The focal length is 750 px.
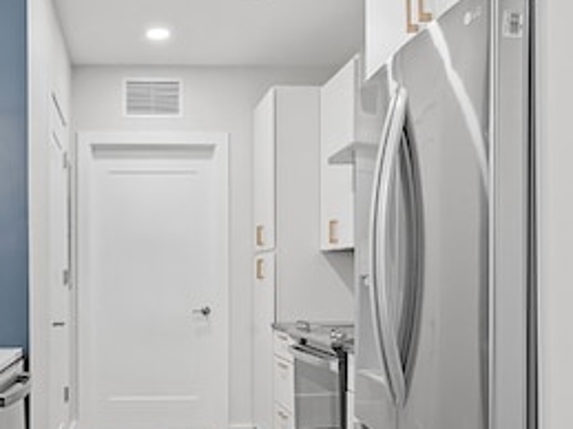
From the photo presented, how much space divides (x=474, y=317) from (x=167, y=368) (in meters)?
4.08

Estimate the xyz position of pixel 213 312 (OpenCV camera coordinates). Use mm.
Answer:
(-531, 711, 5384)

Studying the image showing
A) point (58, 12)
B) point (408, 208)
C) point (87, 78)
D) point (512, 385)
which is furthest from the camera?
point (87, 78)

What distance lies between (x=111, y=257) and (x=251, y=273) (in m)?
1.01

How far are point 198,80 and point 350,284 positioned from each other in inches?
72.3

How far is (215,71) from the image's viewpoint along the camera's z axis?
5.51m

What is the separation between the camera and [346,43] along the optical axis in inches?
202

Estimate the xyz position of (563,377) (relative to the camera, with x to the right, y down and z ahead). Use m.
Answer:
(0.50, 0.30, 1.47)

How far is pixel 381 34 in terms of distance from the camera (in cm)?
236

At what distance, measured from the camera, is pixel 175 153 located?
545cm

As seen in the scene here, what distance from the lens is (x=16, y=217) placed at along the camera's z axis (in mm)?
2782

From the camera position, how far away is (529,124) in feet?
5.07

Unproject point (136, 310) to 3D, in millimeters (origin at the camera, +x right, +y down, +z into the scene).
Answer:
(-1090, 696, 5330)

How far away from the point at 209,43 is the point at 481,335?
377cm

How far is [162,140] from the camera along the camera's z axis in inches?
210

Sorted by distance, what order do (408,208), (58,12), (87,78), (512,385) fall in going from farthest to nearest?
1. (87,78)
2. (58,12)
3. (408,208)
4. (512,385)

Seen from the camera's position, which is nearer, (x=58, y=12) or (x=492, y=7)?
(x=492, y=7)

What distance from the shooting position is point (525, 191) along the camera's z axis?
1.53 m

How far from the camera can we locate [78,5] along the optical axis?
4146 mm

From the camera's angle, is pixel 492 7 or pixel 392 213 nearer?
pixel 492 7

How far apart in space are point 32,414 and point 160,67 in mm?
3194

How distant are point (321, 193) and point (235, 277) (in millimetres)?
1039
